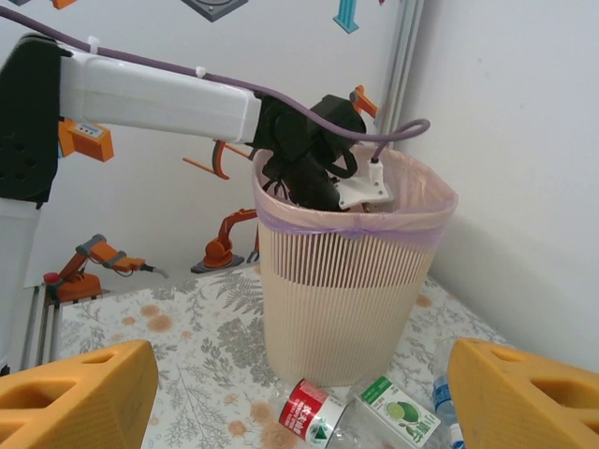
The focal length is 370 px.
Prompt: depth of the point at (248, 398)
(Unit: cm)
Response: Maybe 51.8 cm.

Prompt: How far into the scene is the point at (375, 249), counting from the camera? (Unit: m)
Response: Somewhere near 0.422 m.

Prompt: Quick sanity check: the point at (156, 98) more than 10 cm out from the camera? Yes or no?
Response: yes

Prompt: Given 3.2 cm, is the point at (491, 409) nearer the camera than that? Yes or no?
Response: no

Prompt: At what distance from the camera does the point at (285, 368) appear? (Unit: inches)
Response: 21.5 in or so.

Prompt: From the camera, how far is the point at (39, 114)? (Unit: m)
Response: Looks like 0.277 m.

